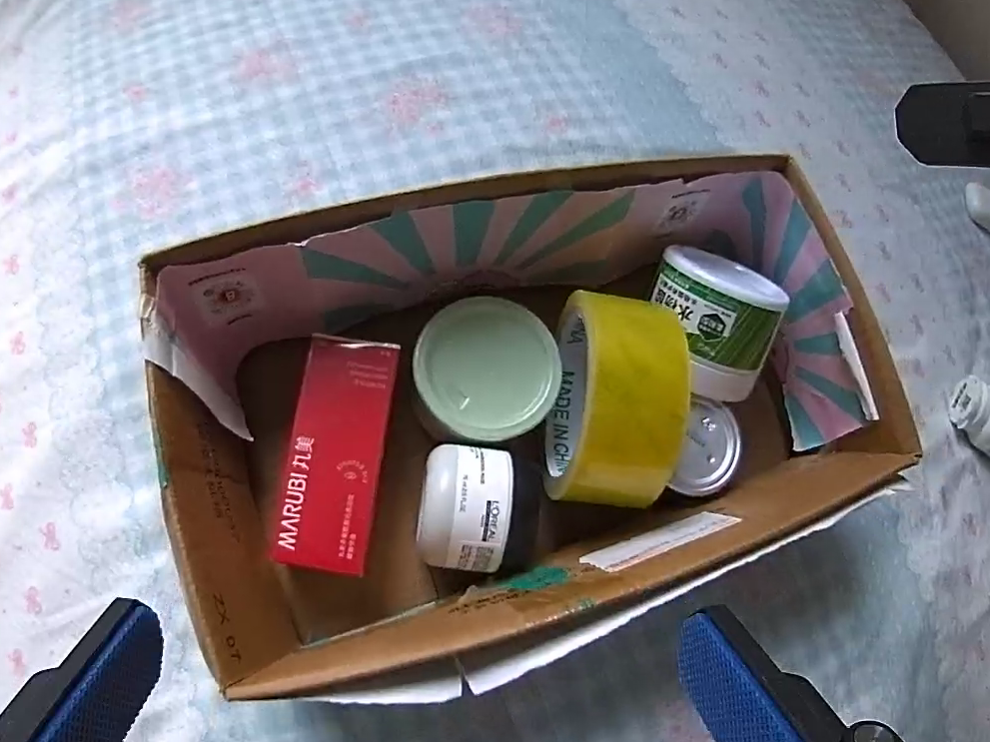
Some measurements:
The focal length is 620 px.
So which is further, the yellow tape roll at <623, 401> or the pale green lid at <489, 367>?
pale green lid
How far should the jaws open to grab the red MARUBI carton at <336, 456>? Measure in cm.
4.2
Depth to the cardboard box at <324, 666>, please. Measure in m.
0.197
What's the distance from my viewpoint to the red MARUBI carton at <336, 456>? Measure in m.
0.261
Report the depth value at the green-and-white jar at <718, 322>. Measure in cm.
25.2
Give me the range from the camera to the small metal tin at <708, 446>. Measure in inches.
10.7
